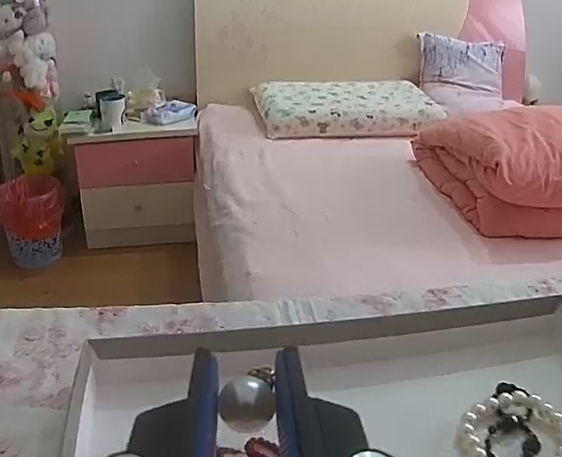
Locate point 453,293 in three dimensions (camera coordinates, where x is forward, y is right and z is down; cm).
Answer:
(41.3, 13.9, 5.2)

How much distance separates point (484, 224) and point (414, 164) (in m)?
0.44

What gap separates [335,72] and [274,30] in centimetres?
30.6

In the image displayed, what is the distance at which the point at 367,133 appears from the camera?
5.907 feet

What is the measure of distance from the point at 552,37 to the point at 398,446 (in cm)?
268.6

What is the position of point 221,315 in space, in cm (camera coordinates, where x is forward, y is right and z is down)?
(38.1, -4.2, 6.2)

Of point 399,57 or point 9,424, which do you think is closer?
point 9,424

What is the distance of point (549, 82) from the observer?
8.015 ft

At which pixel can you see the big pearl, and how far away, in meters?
(246, 403), 0.122 meters

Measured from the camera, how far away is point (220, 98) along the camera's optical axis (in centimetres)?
209.8

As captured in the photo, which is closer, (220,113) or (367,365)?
(367,365)

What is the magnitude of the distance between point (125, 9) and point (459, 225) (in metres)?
1.53

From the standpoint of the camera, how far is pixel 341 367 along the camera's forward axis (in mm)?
320

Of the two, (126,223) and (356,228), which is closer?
(356,228)

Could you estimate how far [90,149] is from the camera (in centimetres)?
181.7

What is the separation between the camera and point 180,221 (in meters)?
1.99

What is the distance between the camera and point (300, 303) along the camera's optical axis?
399 mm

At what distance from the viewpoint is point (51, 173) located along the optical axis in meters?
1.94
